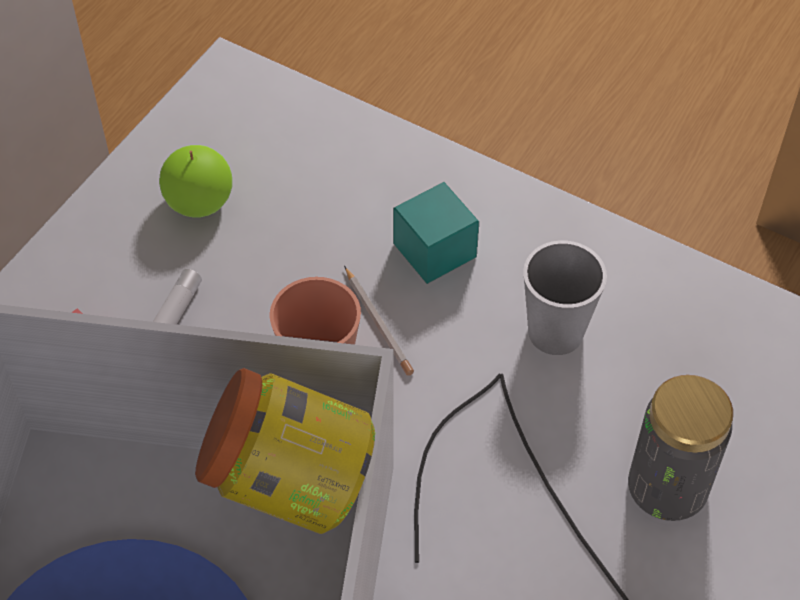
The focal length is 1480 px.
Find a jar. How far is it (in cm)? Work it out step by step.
Position in the image: (286, 450)
Edges: (210, 420), (363, 481)
Size in the image = √((363 − 210)² + (481 − 420)²) = 165 px
Actual size ≈ 11.4 cm
Distance = focal length × actual size ÷ size in the image = 1480 × 11.4 ÷ 165 = 102.3 cm
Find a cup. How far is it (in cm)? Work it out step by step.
Position in the image: (561, 284)
Edges: (535, 346), (578, 243)
Size in the image = √((578 − 535)² + (346 − 243)²) = 112 px
Actual size ≈ 9.5 cm
Distance = focal length × actual size ÷ size in the image = 1480 × 9.5 ÷ 112 = 125.5 cm
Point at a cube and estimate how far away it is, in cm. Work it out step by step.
Position in the image: (435, 232)
Edges: (416, 196), (455, 268)
Size in the image = √((455 − 416)² + (268 − 196)²) = 82 px
Actual size ≈ 7.1 cm
Distance = focal length × actual size ÷ size in the image = 1480 × 7.1 ÷ 82 = 128.1 cm
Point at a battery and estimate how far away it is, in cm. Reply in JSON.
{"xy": [179, 297], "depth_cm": 124.3}
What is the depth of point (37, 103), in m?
1.585
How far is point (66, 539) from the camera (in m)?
1.130
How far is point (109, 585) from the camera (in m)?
1.098
